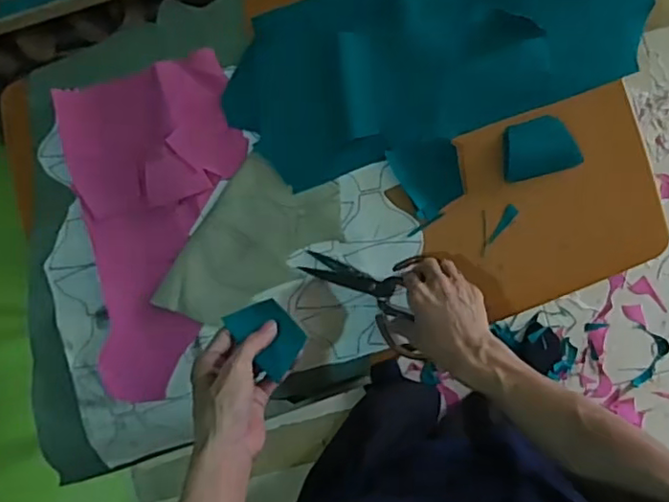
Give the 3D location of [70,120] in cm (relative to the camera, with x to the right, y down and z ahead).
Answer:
(-31.5, -15.9, 80.0)

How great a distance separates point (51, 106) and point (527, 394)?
66.3 centimetres

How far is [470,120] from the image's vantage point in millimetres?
690

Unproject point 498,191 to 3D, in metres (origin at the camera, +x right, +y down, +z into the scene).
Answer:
(0.195, -0.072, 0.693)

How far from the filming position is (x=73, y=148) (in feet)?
2.60

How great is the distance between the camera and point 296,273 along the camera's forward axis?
2.400 feet

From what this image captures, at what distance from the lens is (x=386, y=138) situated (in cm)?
71.8

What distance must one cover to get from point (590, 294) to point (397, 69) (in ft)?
2.87

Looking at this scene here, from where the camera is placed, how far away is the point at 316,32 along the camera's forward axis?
0.73 m

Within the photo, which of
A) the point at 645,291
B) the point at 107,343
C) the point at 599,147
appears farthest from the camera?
the point at 645,291

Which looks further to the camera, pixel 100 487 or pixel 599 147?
pixel 100 487

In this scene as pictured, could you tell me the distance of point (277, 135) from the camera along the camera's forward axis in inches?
29.48

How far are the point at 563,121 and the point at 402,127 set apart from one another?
19.1cm

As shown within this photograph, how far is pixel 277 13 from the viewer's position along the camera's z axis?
0.76 meters

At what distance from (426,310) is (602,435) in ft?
0.71

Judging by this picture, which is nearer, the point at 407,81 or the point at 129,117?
the point at 407,81

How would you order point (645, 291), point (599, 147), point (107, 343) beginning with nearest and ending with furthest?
point (599, 147) → point (107, 343) → point (645, 291)

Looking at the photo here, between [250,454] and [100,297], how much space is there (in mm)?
342

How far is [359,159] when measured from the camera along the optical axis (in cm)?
72.7

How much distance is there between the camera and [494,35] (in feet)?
2.22

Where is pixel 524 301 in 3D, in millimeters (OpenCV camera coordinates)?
(232, 61, 702)

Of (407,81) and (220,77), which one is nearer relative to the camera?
(407,81)

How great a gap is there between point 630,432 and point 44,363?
2.158 feet
